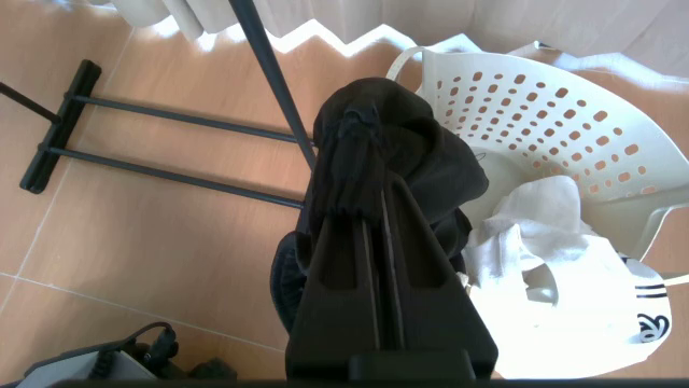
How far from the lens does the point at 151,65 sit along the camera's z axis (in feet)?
3.368

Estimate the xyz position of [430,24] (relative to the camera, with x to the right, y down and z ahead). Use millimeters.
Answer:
(214, -419, 859)

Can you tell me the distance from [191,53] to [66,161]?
0.456 m

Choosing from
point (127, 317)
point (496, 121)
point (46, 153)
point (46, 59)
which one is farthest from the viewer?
point (46, 59)

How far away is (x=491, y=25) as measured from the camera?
2.726 feet

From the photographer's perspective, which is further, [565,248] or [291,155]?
[291,155]

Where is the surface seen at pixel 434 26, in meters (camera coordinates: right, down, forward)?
(0.227, -0.417, 0.866)

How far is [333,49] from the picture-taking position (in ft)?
3.245

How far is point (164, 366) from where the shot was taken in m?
0.585

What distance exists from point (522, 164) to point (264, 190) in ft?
1.977

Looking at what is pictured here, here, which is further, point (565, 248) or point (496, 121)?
point (496, 121)

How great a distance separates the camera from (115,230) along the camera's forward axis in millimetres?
883

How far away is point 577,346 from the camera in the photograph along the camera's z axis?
42.3 centimetres

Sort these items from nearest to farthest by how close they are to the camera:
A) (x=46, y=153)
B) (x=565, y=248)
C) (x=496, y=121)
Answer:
(x=565, y=248) < (x=496, y=121) < (x=46, y=153)

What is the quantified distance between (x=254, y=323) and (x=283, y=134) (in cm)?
46.3

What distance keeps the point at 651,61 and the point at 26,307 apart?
1.609 m

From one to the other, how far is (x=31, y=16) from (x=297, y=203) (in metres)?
1.119

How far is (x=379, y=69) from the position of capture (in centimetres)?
95.6

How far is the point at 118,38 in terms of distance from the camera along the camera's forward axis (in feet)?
3.505

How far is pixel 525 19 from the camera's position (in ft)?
2.576

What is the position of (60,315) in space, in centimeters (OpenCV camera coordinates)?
(-67.3, 28.8, 82.7)

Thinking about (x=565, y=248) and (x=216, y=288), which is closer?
(x=565, y=248)

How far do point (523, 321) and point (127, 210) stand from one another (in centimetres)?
91.3
